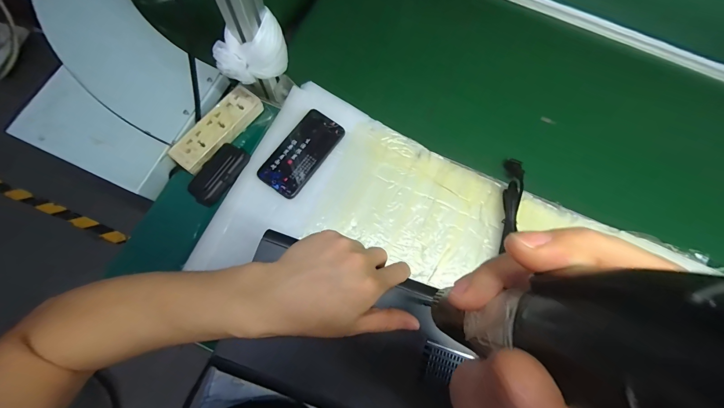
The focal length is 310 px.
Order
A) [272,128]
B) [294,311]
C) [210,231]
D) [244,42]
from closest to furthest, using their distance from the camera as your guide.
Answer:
[294,311] < [244,42] < [210,231] < [272,128]

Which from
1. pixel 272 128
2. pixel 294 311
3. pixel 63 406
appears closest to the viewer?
pixel 294 311

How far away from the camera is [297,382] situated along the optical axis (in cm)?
30.1

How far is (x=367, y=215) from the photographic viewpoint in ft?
1.678

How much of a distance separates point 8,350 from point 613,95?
1.040m

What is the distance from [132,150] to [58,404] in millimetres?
494

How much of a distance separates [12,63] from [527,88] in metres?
2.157

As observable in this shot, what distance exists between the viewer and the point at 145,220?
50.5 cm

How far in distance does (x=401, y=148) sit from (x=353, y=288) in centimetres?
34.7

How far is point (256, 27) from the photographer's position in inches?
16.04

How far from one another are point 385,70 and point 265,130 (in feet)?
1.065

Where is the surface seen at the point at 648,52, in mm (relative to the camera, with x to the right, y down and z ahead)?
(632, -334, 684)

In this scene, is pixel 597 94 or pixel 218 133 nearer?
pixel 218 133

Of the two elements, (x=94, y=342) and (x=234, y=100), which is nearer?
(x=94, y=342)

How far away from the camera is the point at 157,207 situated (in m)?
0.507

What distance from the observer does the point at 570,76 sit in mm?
712

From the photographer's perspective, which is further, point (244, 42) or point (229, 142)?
point (229, 142)

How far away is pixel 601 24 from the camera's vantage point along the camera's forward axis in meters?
0.703

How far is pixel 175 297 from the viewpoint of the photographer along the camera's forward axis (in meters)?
0.257

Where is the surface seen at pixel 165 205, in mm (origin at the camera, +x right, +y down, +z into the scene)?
(-323, 3, 509)

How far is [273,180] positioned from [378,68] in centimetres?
38.0

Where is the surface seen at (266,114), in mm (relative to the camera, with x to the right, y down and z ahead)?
(-175, -164, 569)

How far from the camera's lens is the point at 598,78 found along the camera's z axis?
70.6 cm
